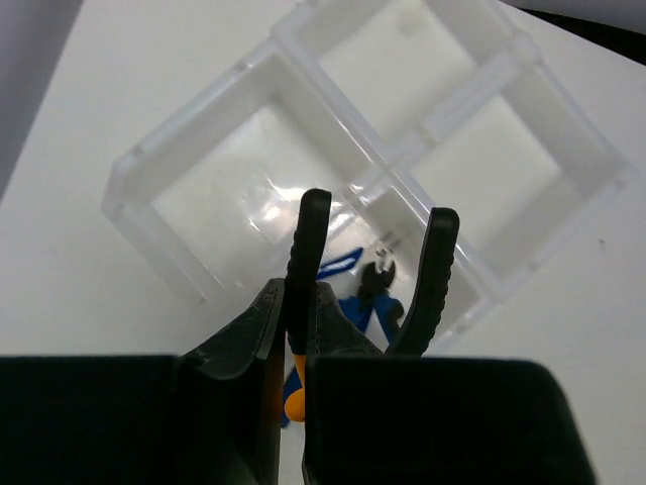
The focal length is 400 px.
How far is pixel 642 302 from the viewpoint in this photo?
0.360 m

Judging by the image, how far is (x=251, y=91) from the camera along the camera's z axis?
0.960 feet

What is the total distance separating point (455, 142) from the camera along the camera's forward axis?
349 mm

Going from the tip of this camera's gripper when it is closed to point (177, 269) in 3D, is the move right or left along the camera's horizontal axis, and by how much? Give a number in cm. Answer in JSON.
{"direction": "left", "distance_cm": 10.0}

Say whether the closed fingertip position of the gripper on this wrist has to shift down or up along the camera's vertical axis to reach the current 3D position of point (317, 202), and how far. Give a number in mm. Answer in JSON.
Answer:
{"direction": "up", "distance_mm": 33}

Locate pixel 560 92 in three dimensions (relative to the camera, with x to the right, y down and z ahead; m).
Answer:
(0.199, -0.125, 0.318)

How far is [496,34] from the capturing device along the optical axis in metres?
0.314

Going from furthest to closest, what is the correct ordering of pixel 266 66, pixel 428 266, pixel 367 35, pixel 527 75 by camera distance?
pixel 367 35 → pixel 527 75 → pixel 266 66 → pixel 428 266

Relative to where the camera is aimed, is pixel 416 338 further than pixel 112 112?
No

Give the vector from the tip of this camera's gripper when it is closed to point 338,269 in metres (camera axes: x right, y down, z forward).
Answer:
(0.025, 0.003, 0.186)

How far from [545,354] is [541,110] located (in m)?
0.214

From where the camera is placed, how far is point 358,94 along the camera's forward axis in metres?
0.343

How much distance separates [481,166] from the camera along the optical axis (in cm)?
35.0

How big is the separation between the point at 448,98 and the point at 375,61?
0.343 feet

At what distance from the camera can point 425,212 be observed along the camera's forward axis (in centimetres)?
26.8

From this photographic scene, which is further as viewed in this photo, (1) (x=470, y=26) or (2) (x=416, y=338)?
(1) (x=470, y=26)

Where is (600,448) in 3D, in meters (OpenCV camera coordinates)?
(0.260, 0.184, 0.358)

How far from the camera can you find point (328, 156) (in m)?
0.330

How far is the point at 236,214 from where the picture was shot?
0.339m

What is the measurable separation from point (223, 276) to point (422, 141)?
0.630 ft

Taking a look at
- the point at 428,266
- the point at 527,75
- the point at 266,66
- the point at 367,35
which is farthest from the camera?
the point at 367,35

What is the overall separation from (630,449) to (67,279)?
1.717ft

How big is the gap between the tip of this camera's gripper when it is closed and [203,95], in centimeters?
17.5

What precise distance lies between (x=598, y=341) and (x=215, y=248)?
35.4cm

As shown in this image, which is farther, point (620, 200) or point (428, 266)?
point (620, 200)

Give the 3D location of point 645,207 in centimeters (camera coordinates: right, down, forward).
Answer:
(30.4, -3.6, 36.1)
